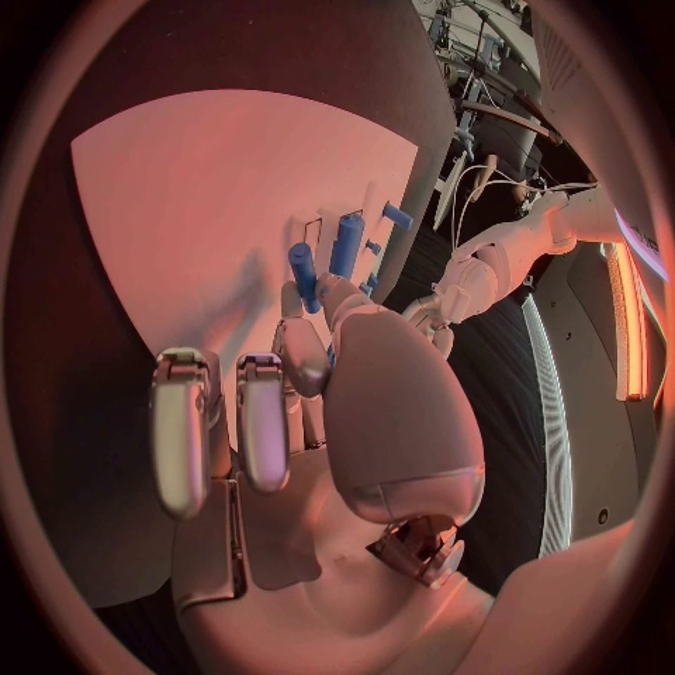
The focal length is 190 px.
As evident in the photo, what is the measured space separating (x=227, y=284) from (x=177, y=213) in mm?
47

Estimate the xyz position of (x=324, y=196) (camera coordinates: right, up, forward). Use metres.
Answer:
(-0.007, 0.091, 0.136)

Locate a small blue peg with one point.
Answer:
(303, 276)

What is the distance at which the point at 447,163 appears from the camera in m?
1.13

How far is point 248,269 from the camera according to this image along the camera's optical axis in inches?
4.45

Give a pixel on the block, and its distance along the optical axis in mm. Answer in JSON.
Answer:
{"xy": [348, 243], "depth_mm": 153}

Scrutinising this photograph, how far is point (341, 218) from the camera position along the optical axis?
141 millimetres

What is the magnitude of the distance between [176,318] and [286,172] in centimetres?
9.4

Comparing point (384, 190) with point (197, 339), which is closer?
point (197, 339)

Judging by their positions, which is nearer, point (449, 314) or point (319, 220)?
point (319, 220)

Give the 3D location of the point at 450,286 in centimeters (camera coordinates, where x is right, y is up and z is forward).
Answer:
(20.7, 7.2, 28.8)

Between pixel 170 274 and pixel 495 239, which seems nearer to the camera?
pixel 170 274

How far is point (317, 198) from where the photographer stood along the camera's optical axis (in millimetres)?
131

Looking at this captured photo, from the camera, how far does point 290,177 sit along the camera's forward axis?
0.334 feet

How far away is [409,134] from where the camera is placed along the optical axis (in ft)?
0.65

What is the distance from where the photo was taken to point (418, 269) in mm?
1556

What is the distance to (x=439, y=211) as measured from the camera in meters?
1.49

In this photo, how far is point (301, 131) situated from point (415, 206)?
1.485 ft
